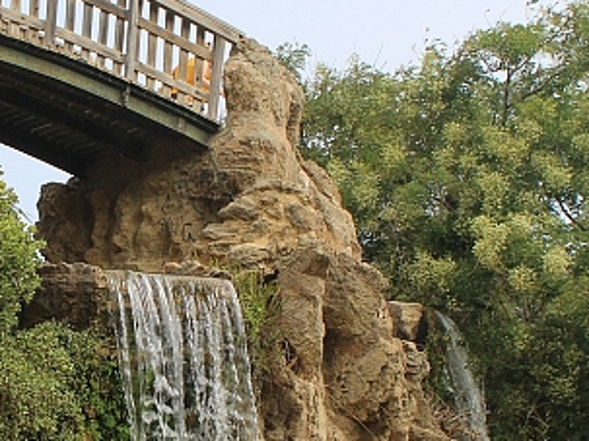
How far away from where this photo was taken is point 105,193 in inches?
742

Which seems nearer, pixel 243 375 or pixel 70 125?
pixel 243 375

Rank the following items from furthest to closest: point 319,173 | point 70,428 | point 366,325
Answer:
point 319,173 → point 366,325 → point 70,428

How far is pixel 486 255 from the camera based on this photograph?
2116 cm

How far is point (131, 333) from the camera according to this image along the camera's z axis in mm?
13605

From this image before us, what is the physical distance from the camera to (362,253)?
21.8 meters

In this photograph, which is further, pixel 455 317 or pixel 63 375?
pixel 455 317

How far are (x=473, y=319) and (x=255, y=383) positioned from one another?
326 inches

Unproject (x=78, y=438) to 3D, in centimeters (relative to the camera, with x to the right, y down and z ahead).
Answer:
(-183, 186, 1261)

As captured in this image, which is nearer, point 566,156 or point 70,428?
point 70,428

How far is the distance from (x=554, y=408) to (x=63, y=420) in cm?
1074

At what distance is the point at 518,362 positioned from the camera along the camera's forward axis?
21540mm

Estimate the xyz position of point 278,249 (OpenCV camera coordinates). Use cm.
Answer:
(-18, 33, 1692)

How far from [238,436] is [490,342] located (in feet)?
27.0

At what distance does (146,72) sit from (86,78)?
0.97 metres

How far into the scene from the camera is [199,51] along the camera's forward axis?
18.1 meters

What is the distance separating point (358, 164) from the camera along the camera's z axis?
23.4m

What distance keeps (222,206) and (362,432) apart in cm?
342

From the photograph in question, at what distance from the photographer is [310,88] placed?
2558cm

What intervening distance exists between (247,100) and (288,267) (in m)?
3.70

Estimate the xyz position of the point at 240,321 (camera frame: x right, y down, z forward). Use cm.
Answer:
(-53, 98, 1454)

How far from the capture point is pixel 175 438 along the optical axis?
1349cm

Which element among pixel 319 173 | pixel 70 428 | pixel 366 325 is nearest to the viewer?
pixel 70 428
